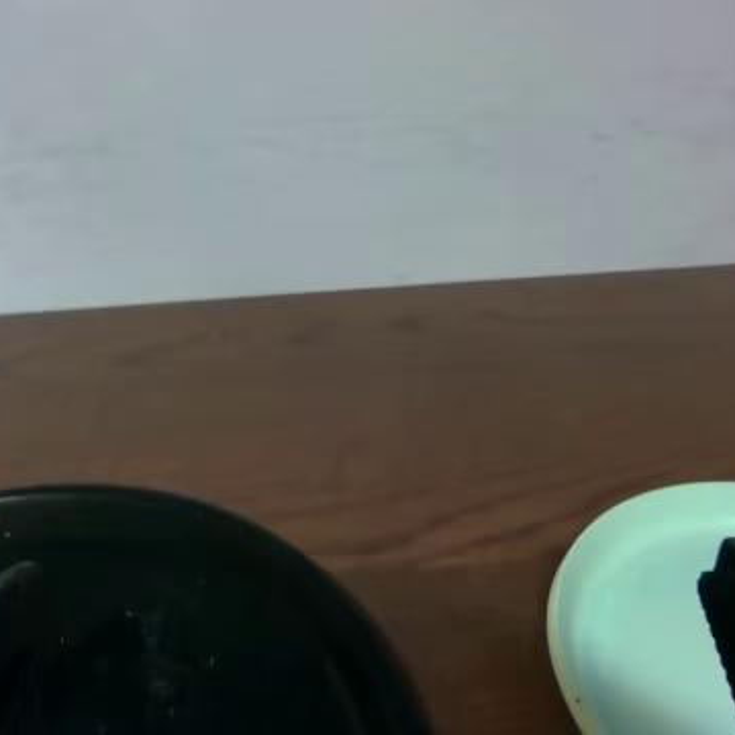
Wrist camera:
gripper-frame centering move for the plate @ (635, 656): right by 11.3 centimeters, then down by 15.4 centimeters
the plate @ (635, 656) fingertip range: 23.1 centimeters
